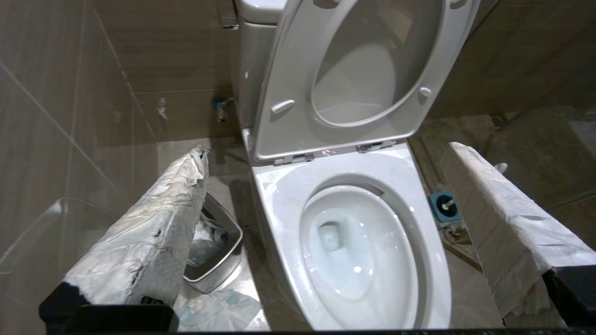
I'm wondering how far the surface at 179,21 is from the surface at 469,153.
My estimate is 81.3 cm.

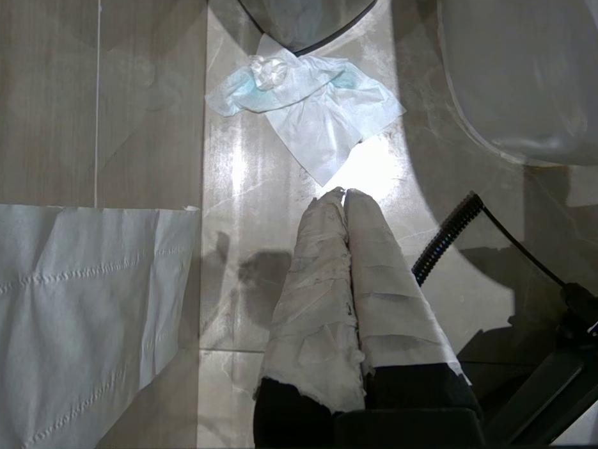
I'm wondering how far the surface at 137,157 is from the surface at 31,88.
My estimate is 14.7 cm.

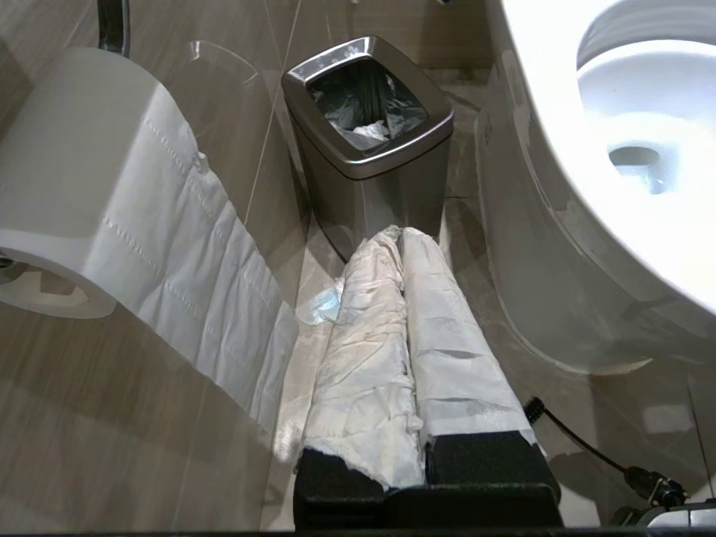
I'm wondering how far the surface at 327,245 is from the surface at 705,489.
My estimate is 69.0 cm.

